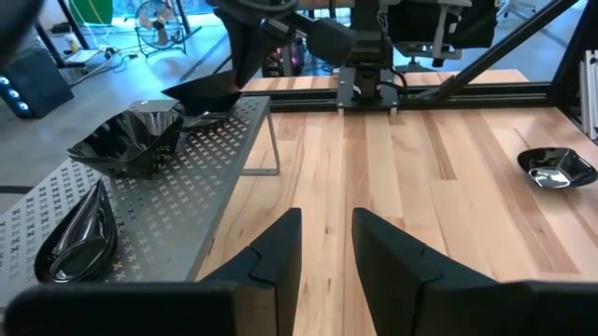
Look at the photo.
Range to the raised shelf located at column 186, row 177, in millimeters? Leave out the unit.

307

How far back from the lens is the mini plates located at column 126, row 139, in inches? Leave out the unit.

13.5

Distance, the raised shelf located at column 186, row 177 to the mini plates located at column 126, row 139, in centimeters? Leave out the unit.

9.9

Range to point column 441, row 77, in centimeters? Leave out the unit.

71.3

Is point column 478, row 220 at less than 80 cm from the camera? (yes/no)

Yes.

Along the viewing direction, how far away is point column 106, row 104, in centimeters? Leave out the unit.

270.7

